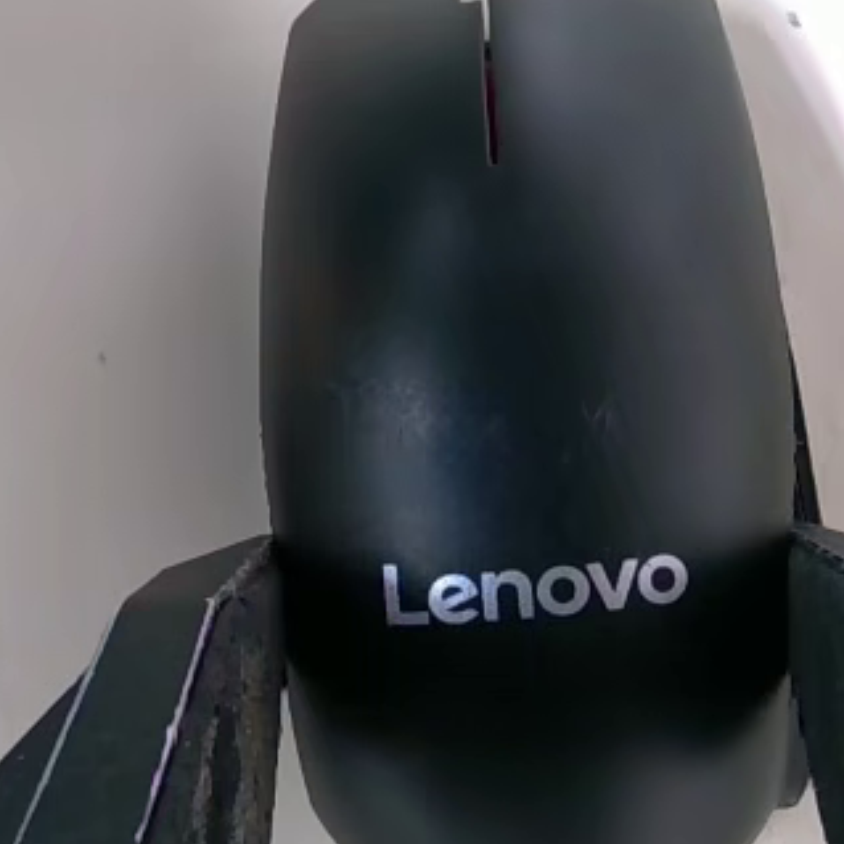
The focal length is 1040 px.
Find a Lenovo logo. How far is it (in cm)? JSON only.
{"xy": [459, 599], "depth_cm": 9.0}
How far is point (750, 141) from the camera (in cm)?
11.2
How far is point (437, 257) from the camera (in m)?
0.10
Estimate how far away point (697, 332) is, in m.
0.10
